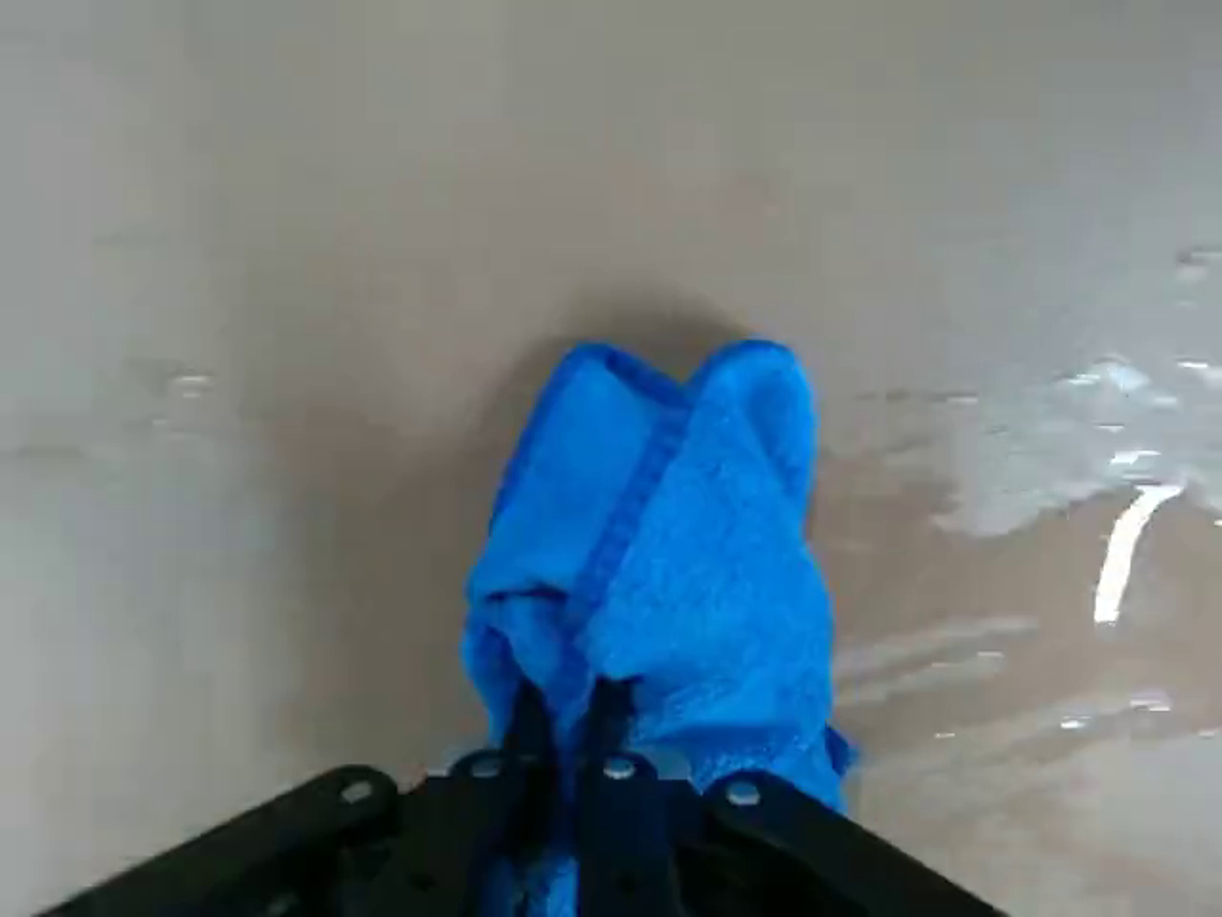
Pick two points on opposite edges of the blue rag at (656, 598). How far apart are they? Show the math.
Real size ≈ 7.0 cm
Edges: (653, 368), (658, 743)
Apparent size = √((658 - 653)² + (743 - 368)²) = 375 px
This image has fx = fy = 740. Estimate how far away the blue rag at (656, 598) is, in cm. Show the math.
Depth = focal length · real size / apparent size = 740 · 7.0 / 375 = 13.8 cm
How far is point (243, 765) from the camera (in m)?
0.178
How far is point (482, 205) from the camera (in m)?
0.140
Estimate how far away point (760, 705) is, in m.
0.140
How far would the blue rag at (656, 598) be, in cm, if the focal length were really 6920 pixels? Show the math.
Depth = focal length · real size / apparent size = 6920 · 7.0 / 375 = 129.2 cm
